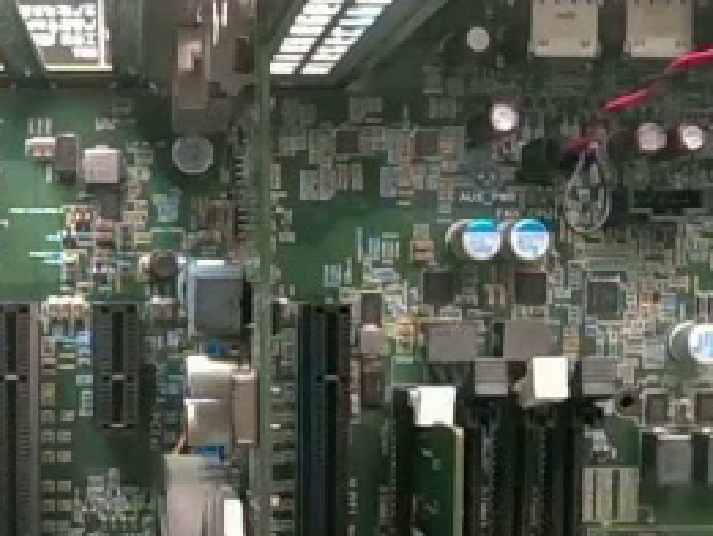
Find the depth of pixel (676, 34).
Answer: It's about 21.6 centimetres away.
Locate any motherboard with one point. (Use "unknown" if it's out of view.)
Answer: (80, 482)
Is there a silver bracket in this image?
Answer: Yes
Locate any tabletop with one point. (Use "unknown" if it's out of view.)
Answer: unknown
